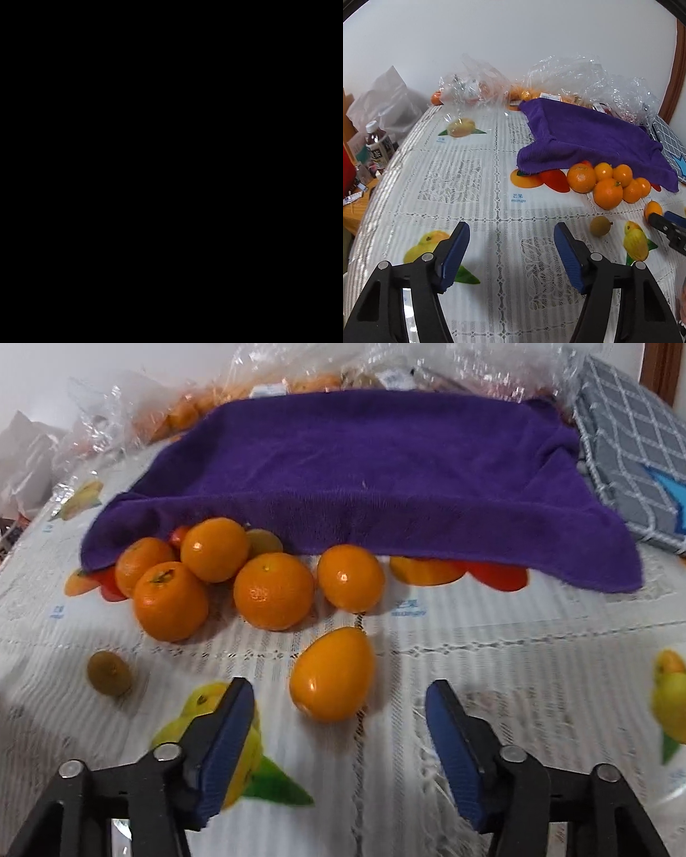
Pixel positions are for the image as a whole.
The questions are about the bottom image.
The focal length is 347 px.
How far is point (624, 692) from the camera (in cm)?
12.3
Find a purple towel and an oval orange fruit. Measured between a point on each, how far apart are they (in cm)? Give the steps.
Purple towel: at (365, 478), depth ≈ 24.5 cm
Oval orange fruit: at (332, 674), depth ≈ 12.7 cm
Gap across the image ≈ 11.9 cm
Depth gap = 24.5 − 12.7 = 11.8 cm
Straight-line distance = √(gap across the image² + depth gap²) = √(11.9² + 11.8²) = 16.8 cm
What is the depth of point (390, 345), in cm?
33.7
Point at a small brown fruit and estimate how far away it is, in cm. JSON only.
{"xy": [109, 674], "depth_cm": 14.3}
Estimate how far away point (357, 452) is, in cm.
27.5
